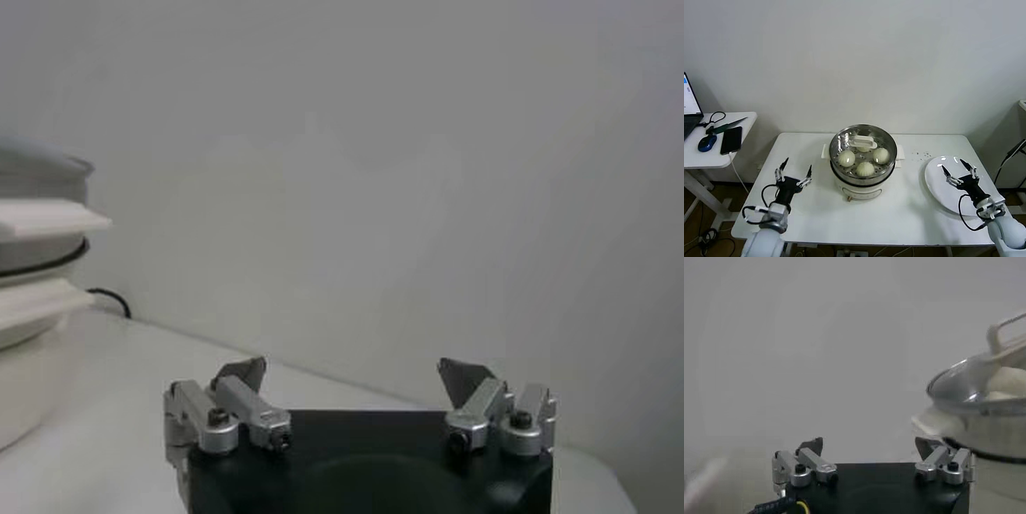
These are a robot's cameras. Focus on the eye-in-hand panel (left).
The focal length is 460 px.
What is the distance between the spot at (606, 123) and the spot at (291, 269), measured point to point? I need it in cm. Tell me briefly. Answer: Looks like 37.8 centimeters.
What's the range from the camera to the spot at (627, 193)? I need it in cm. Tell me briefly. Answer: It's 47.4 centimeters away.
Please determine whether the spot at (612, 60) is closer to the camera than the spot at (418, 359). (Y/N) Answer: Y.
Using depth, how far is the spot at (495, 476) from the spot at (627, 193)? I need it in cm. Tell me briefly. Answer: approx 43.8 centimeters
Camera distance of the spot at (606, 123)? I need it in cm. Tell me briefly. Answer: The spot at (606, 123) sits about 47.1 centimeters away.
